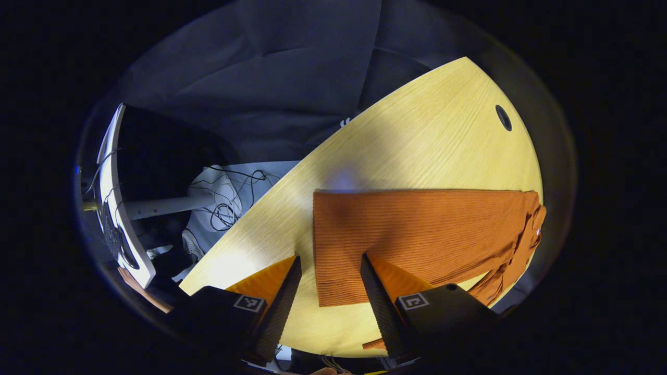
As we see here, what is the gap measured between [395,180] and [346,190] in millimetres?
44

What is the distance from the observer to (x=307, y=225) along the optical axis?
0.13 meters

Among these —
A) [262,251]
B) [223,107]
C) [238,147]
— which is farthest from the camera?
[238,147]

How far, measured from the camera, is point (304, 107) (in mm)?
500

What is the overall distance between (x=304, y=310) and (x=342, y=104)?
614 millimetres

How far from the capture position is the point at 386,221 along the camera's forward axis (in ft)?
0.44

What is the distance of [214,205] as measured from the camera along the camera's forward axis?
81.1cm

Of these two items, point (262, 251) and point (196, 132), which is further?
point (196, 132)

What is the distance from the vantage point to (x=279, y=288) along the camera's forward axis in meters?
0.08

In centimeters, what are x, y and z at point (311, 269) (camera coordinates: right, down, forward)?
(-1.8, 7.9, 13.4)

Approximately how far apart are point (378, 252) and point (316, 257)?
0.05m

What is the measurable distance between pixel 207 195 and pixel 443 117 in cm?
107.1

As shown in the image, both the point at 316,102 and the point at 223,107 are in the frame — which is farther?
the point at 316,102

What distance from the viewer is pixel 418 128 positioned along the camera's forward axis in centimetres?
13.5

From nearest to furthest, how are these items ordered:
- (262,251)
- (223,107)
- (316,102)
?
(262,251)
(223,107)
(316,102)

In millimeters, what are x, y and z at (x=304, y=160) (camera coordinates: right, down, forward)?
(-22, -29, 131)

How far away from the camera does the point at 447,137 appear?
13.7 centimetres

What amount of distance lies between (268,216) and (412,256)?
0.14 meters

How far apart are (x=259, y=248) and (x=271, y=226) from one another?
0.089ft

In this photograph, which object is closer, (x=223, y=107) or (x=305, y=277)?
(x=305, y=277)

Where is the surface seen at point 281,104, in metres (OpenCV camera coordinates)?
(-0.168, -0.328, 0.466)

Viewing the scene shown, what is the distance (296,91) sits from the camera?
414mm

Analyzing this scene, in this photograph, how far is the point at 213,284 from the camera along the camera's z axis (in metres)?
0.13
